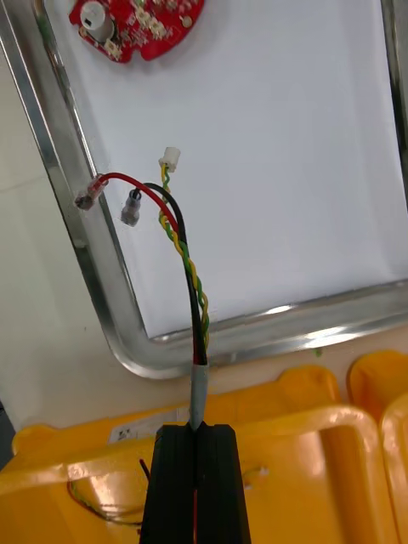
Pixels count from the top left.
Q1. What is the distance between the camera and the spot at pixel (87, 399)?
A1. In camera coordinates, the spot at pixel (87, 399) has a depth of 295 mm.

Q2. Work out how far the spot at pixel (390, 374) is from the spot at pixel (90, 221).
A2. Taking depth into account, the spot at pixel (390, 374) and the spot at pixel (90, 221) are 247 mm apart.

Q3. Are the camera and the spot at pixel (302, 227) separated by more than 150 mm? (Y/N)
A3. Y

